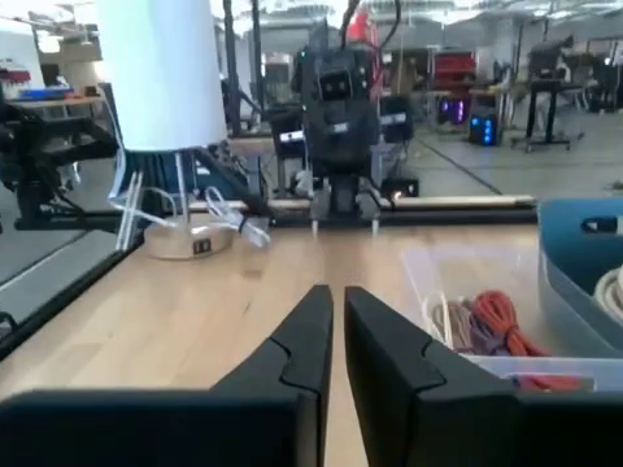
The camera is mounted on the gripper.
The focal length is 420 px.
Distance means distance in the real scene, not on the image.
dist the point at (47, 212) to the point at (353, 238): 0.61 metres
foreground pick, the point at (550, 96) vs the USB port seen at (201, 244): the USB port seen at (201, 244)
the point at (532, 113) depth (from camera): 4.88 metres
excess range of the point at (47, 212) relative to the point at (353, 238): 0.11 metres
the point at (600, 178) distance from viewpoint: 3.72 metres
